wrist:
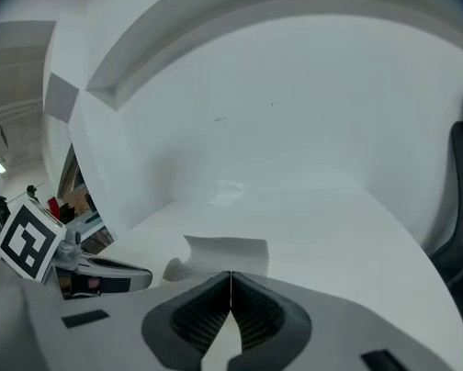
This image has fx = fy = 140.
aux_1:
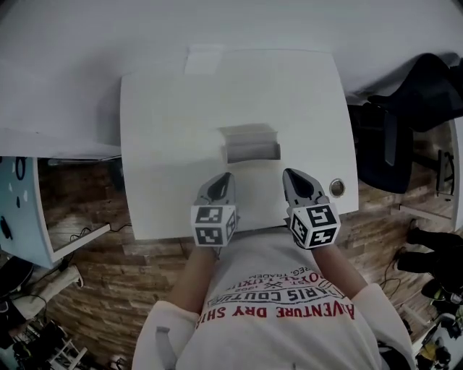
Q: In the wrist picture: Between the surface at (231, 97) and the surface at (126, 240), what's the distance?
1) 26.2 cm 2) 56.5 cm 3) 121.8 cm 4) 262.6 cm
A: 2)
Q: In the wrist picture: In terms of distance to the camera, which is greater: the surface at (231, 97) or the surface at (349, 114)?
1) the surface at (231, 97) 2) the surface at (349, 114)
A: 1)
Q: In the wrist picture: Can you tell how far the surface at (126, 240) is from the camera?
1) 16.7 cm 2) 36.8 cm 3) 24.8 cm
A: 2)
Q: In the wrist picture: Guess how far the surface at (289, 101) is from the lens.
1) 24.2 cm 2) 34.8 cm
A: 2)
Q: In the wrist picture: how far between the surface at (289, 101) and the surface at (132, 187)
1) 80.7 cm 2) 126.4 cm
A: 1)
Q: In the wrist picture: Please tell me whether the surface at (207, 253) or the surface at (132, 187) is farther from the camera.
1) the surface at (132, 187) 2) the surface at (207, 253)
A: 1)
